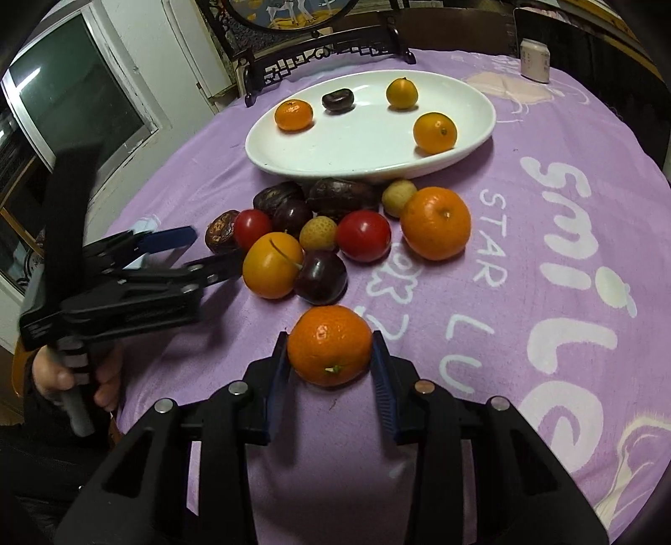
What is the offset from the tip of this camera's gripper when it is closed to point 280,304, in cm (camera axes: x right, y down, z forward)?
(-3.2, -1.8, 2.5)

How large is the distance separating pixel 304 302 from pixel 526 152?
0.24 meters

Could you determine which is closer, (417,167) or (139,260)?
(417,167)

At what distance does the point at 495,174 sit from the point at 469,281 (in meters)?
0.11

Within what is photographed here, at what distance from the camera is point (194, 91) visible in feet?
3.31

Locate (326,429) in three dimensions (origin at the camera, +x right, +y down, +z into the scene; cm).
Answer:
(-0.3, 7.4, 10.7)

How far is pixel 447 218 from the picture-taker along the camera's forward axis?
0.12m

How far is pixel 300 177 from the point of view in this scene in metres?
0.17

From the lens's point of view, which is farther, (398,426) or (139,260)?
(139,260)

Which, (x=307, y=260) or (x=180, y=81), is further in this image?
(x=180, y=81)

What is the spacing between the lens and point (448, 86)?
22.2 centimetres

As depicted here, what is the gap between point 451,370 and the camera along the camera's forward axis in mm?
108

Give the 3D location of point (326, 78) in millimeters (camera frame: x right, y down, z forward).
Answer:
(-12, -419, 435)

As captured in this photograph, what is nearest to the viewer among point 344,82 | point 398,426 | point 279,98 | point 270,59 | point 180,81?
point 398,426

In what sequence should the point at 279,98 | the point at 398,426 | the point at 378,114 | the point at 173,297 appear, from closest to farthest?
the point at 398,426 < the point at 173,297 < the point at 378,114 < the point at 279,98

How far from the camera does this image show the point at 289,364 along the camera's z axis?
0.352 feet

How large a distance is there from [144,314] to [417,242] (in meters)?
0.15

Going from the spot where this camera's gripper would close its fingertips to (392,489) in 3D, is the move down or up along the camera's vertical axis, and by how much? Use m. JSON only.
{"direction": "down", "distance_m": 0.057}

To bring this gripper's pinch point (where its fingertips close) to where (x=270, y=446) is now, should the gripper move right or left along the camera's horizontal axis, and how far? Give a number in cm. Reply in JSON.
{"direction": "left", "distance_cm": 3.3}

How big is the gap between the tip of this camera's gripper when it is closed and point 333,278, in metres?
0.04

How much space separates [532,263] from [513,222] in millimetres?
34

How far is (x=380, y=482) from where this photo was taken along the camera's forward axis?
8.4 cm

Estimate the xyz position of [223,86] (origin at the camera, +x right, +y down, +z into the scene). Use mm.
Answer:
(-654, -1129, 1140)

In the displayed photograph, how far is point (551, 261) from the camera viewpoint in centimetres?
11.6

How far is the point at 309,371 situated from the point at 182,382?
0.338ft

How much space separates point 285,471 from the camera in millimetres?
97

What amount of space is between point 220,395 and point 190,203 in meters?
0.25
